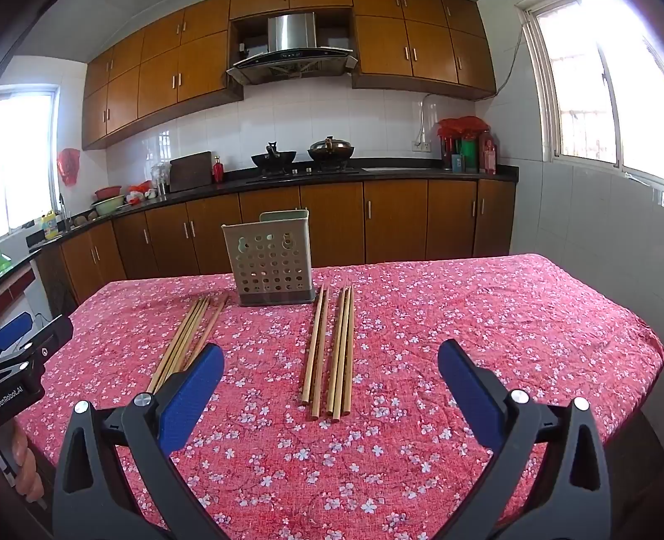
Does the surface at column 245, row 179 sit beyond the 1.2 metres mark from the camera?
yes
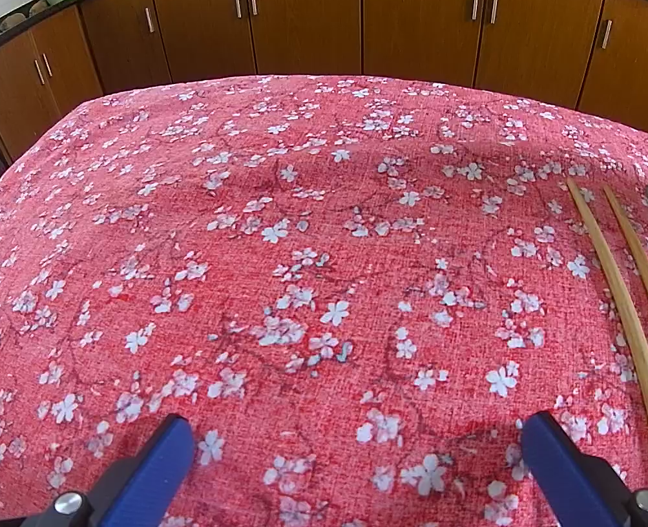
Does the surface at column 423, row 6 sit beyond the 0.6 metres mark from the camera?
yes
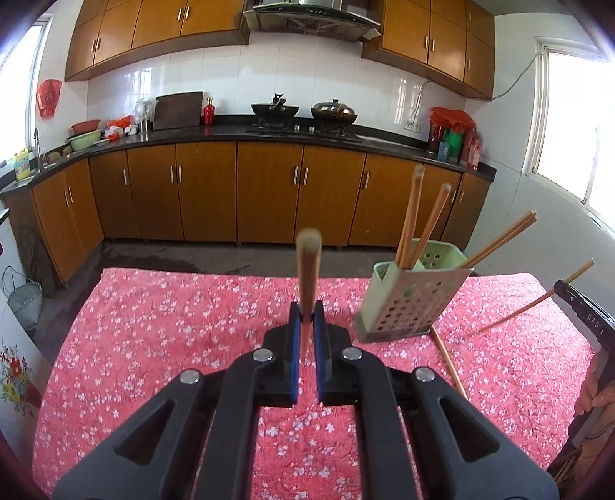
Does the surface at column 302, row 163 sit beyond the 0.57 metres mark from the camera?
yes
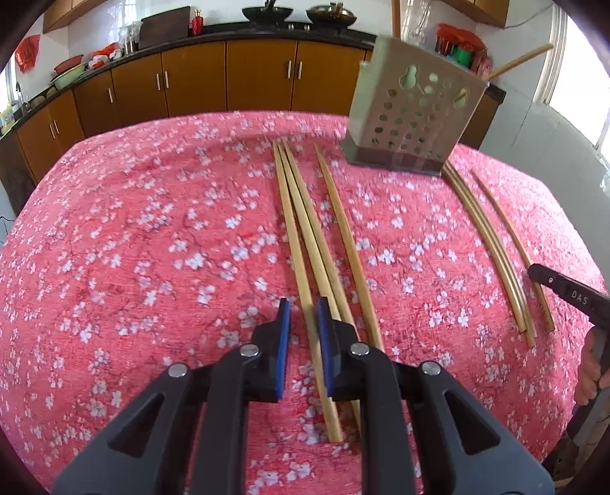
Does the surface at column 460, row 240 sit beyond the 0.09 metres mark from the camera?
yes
